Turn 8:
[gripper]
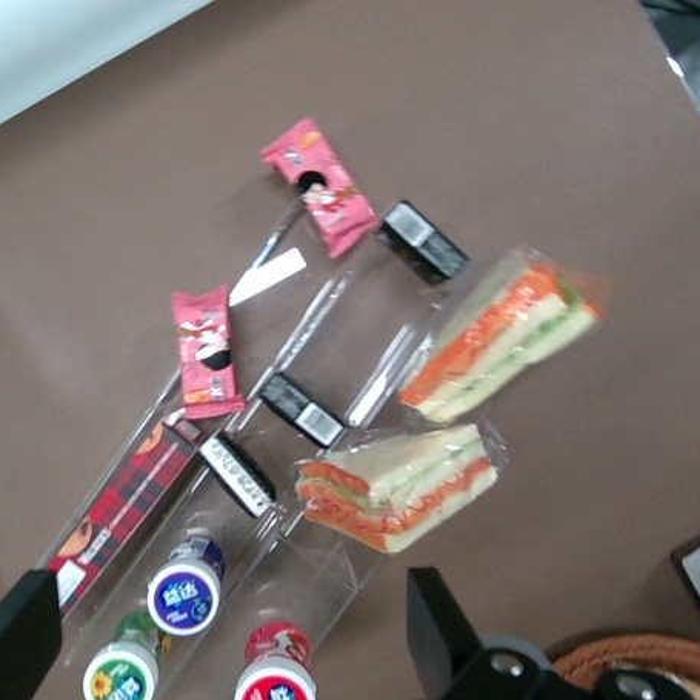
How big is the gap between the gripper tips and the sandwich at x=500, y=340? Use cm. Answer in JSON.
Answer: {"value_cm": 29.5}
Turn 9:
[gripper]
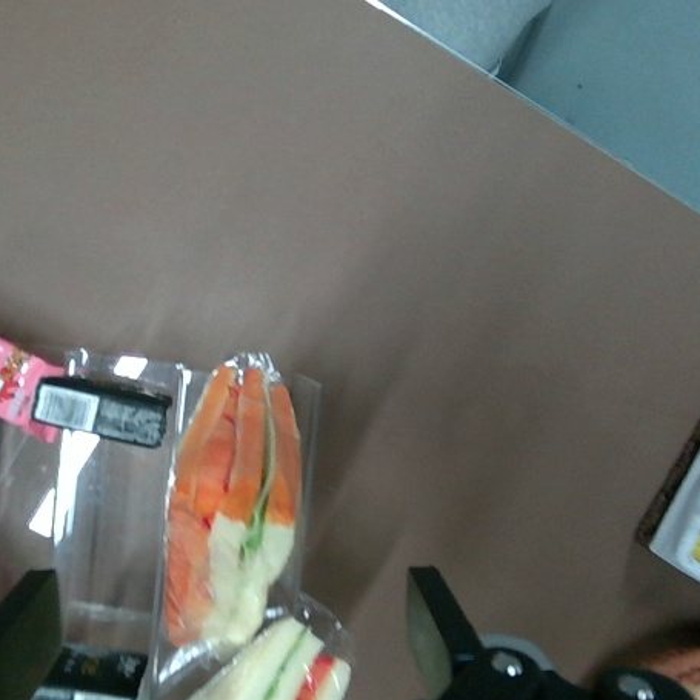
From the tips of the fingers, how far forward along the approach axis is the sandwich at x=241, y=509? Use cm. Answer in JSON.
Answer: {"value_cm": 6.2}
